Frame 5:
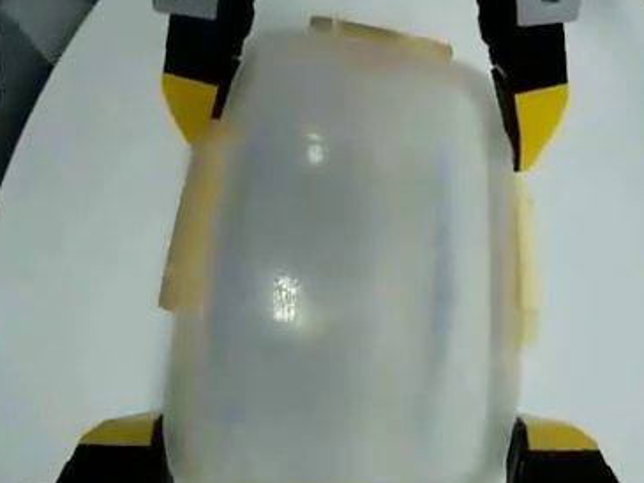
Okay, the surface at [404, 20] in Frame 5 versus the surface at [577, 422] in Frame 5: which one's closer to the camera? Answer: surface at [577, 422] in Frame 5
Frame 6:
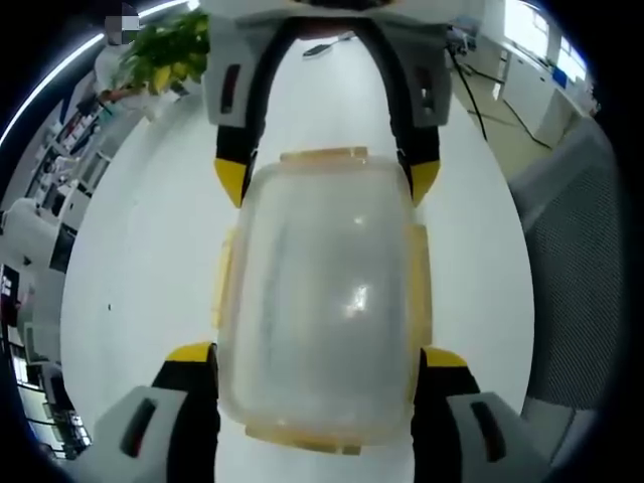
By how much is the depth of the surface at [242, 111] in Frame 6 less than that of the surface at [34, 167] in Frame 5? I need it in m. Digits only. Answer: 0.101
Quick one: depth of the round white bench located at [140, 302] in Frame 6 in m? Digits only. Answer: 0.211
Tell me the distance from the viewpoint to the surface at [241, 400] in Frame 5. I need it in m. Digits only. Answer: 0.138
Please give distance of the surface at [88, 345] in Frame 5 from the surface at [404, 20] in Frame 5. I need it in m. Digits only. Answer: 0.294
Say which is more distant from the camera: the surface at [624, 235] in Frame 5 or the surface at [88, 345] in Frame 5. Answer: surface at [624, 235] in Frame 5
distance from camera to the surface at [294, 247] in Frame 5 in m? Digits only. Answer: 0.158
